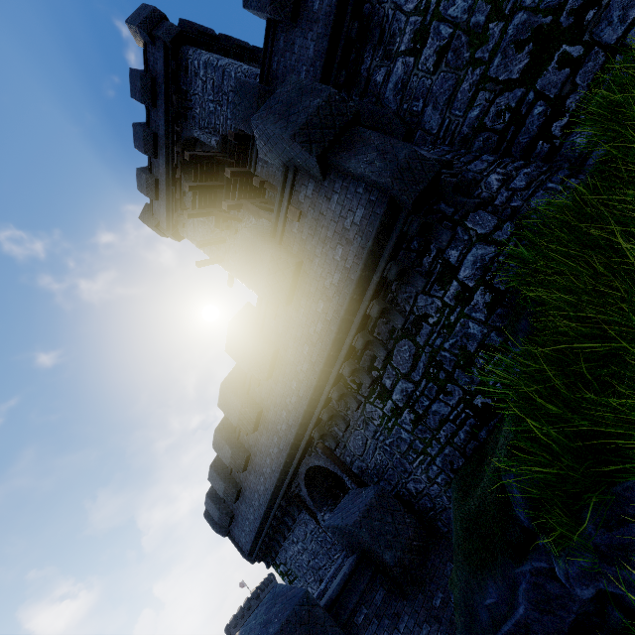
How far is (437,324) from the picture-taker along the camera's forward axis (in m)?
6.62

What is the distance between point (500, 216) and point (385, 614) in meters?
8.63

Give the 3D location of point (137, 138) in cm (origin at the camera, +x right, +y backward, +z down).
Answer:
(-1043, -1839, -1037)

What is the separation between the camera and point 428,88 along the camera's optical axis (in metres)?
7.78

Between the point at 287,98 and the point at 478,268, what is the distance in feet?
16.7

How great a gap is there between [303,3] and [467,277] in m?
8.73

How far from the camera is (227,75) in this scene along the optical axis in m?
13.9

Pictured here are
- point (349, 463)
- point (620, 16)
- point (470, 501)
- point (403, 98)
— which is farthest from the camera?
point (349, 463)

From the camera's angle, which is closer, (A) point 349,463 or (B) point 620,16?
(B) point 620,16

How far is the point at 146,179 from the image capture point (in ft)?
63.4

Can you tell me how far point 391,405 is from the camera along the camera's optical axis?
8094 mm

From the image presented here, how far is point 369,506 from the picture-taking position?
7.93 meters

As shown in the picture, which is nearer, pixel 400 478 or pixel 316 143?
pixel 316 143

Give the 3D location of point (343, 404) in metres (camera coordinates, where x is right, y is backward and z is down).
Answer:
(0.76, -9.22, 2.52)

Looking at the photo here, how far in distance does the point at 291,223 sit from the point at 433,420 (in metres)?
5.74

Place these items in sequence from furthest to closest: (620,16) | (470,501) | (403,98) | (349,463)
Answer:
1. (349,463)
2. (403,98)
3. (620,16)
4. (470,501)

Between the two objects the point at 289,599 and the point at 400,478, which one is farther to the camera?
the point at 400,478

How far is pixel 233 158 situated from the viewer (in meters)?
15.2

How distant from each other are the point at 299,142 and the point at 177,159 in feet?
50.5

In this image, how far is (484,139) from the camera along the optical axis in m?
7.39

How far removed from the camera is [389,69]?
26.9 feet

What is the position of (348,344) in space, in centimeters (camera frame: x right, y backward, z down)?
(77, -781, 67)

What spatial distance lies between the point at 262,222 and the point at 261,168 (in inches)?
146
